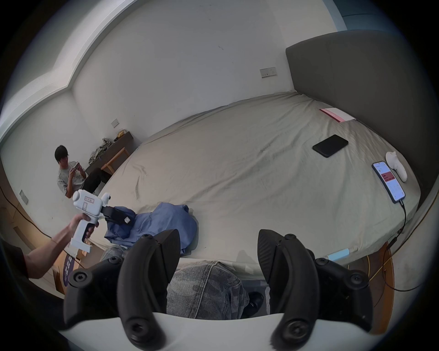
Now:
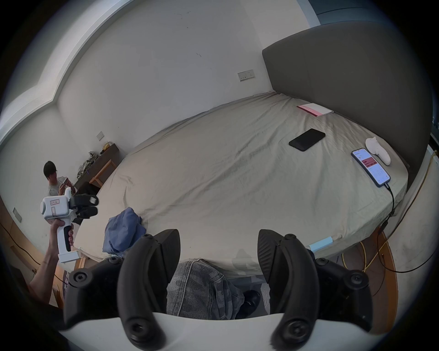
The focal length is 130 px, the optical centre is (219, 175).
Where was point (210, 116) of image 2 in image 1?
[229, 111]
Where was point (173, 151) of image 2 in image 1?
[190, 144]
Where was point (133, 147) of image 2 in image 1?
[148, 136]
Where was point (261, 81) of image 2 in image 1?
[283, 79]
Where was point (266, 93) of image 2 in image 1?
[287, 92]
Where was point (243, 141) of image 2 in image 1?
[265, 140]
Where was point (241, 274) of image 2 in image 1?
[254, 277]
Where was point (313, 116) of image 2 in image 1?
[336, 122]
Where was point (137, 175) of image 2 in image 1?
[151, 166]
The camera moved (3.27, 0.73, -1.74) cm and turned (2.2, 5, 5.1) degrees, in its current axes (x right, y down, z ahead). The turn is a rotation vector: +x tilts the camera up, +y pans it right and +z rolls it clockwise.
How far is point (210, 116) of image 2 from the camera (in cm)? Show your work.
Same point in image 1: (229, 111)
Lens distortion: too large to triangulate
Depth by eye ≈ 110.4 cm
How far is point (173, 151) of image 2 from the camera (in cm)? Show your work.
Same point in image 1: (190, 144)
Lens distortion: small
With the camera's turn undone = (190, 144) rotated by (-2.2, -5, -5.1) degrees = (176, 152)
Disparity in x = 176 − 173 = 3 px, too small to triangulate
Depth by eye ≈ 77.6 cm
